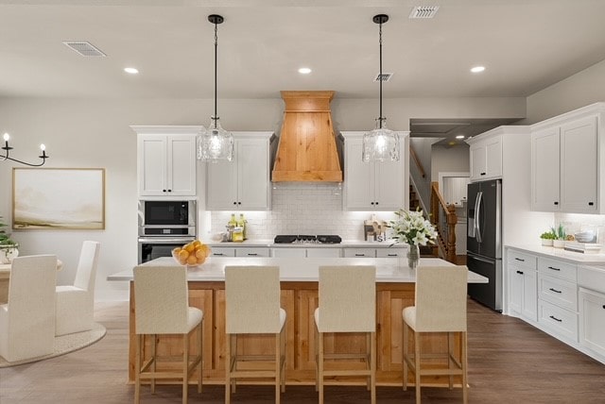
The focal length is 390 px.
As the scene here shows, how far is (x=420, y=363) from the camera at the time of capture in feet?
9.66

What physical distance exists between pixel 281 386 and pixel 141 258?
292 cm

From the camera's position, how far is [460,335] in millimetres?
3084

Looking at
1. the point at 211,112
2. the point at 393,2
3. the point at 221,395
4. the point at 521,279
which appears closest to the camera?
the point at 393,2

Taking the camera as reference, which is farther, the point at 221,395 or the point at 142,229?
the point at 142,229

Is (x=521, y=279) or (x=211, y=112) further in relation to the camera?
(x=211, y=112)

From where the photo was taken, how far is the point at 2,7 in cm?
317

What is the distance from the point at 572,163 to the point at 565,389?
8.05 ft

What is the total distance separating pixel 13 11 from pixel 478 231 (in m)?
5.81

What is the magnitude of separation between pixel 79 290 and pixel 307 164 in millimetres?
3143

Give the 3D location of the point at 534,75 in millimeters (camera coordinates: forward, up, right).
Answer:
(4805, 1565, 2856)

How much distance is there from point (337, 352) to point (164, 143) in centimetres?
363

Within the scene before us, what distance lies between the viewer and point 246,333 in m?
2.87

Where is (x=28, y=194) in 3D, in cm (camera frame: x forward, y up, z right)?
(584, 11, -409)

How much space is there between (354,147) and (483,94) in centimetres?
209

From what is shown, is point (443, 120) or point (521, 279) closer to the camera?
point (521, 279)

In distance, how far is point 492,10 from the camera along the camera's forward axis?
3193mm

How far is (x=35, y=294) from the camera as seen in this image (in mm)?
3625

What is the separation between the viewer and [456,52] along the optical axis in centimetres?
407

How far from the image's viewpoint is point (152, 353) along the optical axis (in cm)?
308

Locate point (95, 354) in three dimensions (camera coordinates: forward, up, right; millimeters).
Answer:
(3793, -1483, -2016)

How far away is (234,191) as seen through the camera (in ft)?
17.9

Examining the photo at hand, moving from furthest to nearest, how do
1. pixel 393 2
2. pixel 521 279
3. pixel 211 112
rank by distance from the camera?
pixel 211 112, pixel 521 279, pixel 393 2
